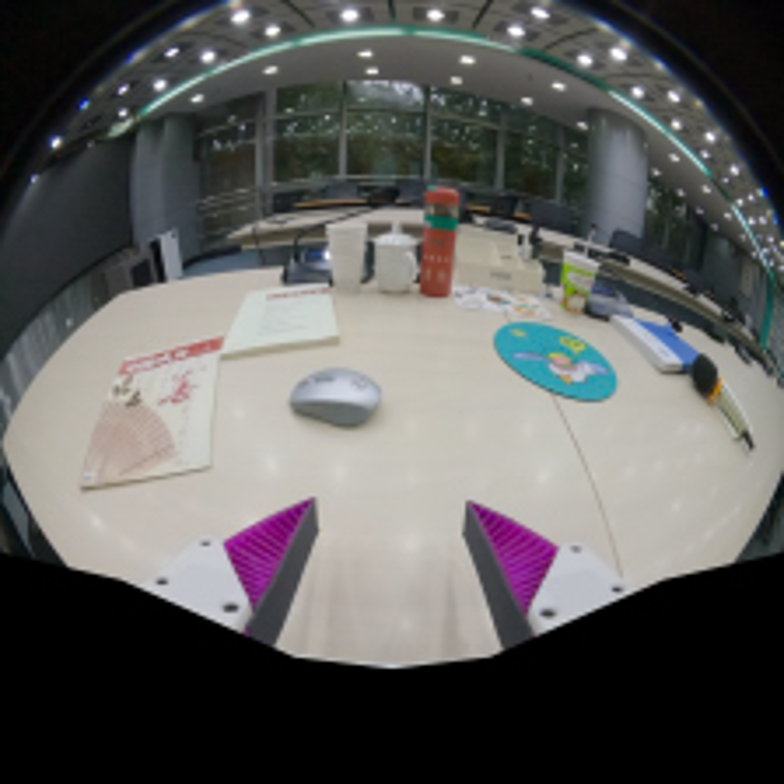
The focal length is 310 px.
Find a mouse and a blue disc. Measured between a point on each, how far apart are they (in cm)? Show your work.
Mouse: pixel (337, 397), depth ≈ 29.8 cm
Blue disc: pixel (558, 362), depth ≈ 42.2 cm
Offset across the image ≈ 31.3 cm
Depth offset = 42.2 − 29.8 = 12.4 cm
Distance = √(offset across the image² + depth offset²) = √(31.3² + 12.4²) = 33.7 cm
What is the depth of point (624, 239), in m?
2.520
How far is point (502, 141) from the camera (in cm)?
364.7
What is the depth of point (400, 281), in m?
0.575
